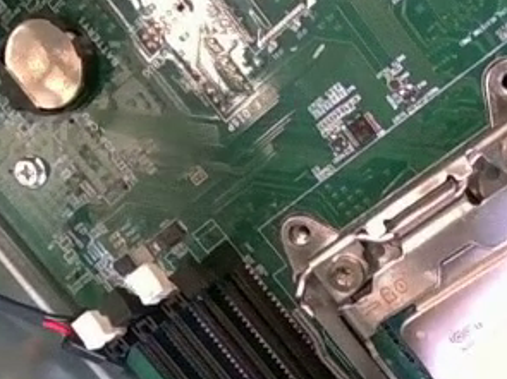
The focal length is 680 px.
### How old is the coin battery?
I can't tell its age from a photo.

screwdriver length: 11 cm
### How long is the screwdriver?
11 cm

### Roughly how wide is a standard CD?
A standard CD is about 12 cm across.

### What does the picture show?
It's a close-up of a green circuit board with a round coin battery, a metal processor bracket, and black memory slots with white latches.

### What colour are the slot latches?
The latches are white.

